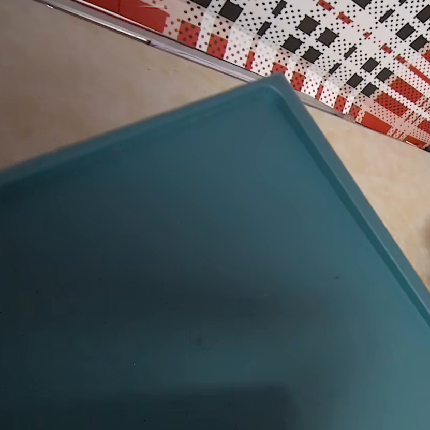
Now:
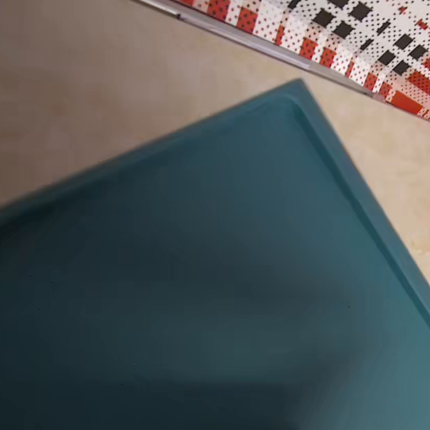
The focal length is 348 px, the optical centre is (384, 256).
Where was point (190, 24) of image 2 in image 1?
[161, 49]
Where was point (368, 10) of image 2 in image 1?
[334, 35]
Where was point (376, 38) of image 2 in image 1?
[344, 62]
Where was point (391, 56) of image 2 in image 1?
[359, 79]
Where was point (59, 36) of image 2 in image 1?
[26, 60]
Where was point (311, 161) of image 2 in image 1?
[292, 151]
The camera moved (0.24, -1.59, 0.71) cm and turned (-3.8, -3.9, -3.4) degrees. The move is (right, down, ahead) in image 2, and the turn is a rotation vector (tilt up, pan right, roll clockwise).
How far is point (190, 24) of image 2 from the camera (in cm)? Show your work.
Same point in image 1: (161, 49)
Lens distortion: small, but non-square pixels can throw off triangulation
Depth by eye: about 33.7 cm
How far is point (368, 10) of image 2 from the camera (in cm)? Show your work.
Same point in image 1: (334, 35)
Lens distortion: small, but non-square pixels can throw off triangulation
Depth by eye: about 41.5 cm
